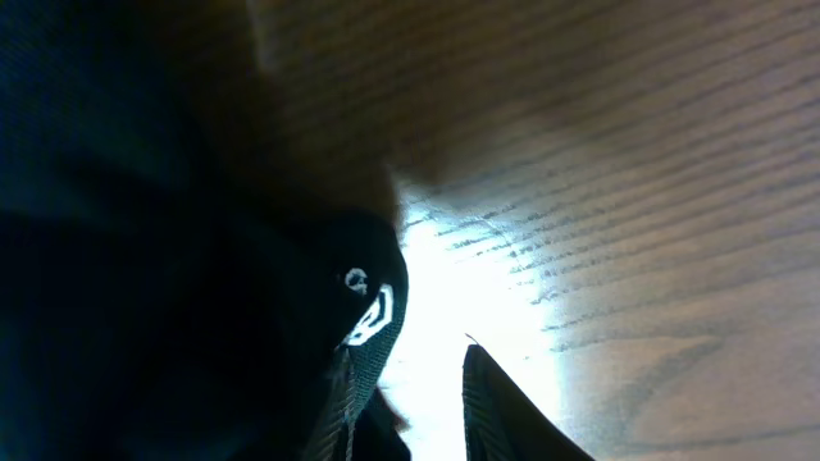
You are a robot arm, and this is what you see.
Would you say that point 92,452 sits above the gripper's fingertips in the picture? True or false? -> false
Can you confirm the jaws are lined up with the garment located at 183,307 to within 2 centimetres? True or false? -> false
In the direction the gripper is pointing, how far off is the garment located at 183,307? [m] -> ~0.01 metres
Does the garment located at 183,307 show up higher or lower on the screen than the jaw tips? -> higher
